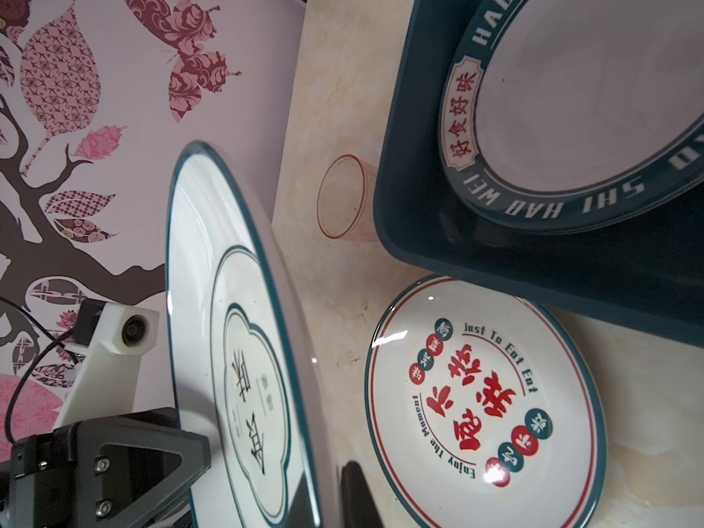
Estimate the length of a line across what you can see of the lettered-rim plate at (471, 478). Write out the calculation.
Actual span ~ 20.0 cm
Edges: (365, 391), (605, 462)
Apparent span = sqrt((605 - 365)**2 + (462 - 391)**2) = 250 px
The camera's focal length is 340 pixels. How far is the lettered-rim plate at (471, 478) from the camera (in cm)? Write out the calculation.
Distance from the camera = focal length * actual span / apparent span = 340 * 20.0 / 250 = 27.2 cm
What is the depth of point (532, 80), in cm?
22.9
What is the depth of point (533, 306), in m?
0.224
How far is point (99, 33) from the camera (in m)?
0.494
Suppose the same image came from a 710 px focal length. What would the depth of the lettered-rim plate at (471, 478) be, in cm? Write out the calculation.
Distance from the camera = focal length * actual span / apparent span = 710 * 20.0 / 250 = 56.8 cm
